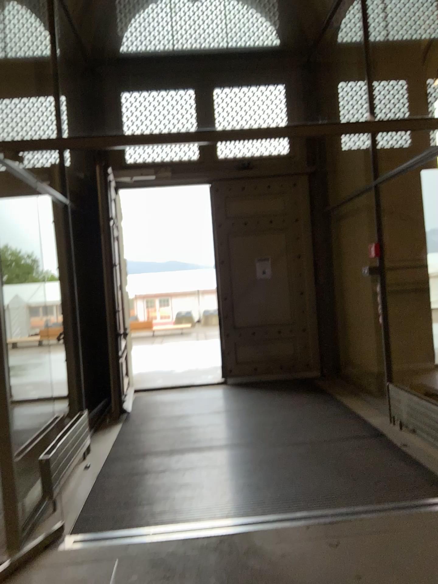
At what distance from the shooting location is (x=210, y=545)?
2697 mm

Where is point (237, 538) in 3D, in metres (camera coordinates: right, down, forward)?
(0.10, 1.39, 2.74)

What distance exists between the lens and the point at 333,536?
269 cm

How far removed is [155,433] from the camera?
15.9 ft

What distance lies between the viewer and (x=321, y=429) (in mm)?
4617

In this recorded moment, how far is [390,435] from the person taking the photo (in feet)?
13.9

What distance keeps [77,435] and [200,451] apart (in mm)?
1047

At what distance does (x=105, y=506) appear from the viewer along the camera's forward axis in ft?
10.9

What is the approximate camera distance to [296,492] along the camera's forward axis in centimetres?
328

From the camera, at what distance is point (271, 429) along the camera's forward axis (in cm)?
473

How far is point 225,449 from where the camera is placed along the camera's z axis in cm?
425

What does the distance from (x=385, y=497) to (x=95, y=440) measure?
288cm

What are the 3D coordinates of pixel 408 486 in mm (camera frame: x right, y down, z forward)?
(1259, 1307, 3270)

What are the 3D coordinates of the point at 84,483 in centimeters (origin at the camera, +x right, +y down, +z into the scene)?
(-104, 148, 375)
